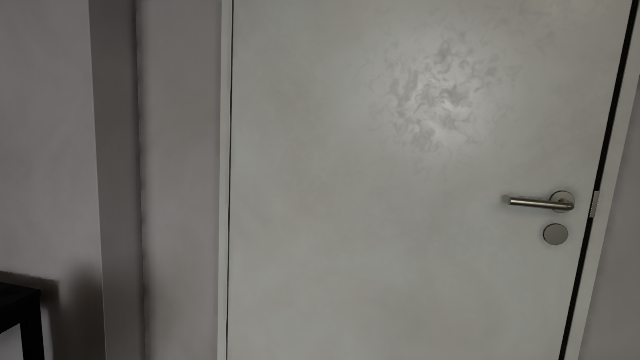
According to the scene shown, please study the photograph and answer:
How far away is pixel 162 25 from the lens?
94.8cm

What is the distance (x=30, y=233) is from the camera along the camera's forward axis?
95.7cm

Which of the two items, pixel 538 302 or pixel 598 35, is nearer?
pixel 598 35

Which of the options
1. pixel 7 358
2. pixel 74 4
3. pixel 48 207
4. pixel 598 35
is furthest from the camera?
pixel 7 358

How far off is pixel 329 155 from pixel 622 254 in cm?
69.5

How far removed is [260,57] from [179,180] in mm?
408

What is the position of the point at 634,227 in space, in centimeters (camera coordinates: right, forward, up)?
(68.9, 79.7, -10.4)

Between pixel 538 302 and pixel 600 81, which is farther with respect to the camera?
pixel 538 302

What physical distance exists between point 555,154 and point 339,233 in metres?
0.52

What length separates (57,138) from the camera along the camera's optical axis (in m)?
0.89

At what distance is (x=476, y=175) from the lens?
830mm

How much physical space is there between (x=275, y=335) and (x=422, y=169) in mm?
606

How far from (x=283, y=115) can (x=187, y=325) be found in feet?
2.29

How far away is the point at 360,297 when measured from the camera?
3.083 ft

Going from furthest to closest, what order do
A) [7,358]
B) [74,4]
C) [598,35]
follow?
[7,358], [74,4], [598,35]

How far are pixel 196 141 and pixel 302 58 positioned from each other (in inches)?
14.36

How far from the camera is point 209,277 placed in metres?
1.05

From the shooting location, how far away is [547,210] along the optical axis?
81.1 centimetres

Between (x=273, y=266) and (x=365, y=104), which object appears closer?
(x=365, y=104)

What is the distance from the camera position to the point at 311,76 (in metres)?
0.87

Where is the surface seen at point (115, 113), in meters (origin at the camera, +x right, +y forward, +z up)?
(-0.519, 0.922, 0.169)

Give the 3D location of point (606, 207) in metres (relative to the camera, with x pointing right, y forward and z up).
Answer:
(0.623, 0.791, -0.060)

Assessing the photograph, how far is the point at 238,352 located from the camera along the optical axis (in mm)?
1047
